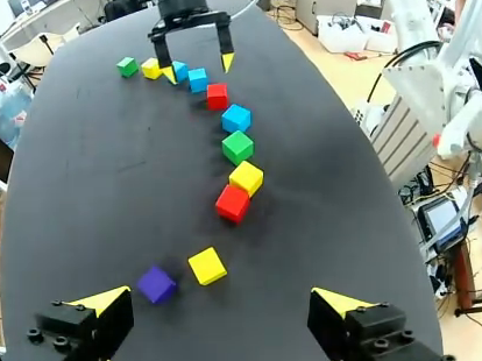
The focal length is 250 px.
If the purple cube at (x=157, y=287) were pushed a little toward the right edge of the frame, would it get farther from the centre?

no

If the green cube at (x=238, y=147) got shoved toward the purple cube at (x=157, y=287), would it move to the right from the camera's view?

no

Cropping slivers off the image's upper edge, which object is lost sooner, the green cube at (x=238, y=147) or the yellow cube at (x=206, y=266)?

the green cube

